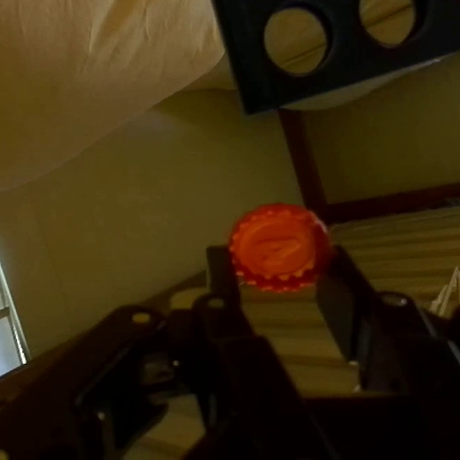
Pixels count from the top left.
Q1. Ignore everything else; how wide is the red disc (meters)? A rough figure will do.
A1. 0.03

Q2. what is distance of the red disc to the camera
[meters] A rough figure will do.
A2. 0.15

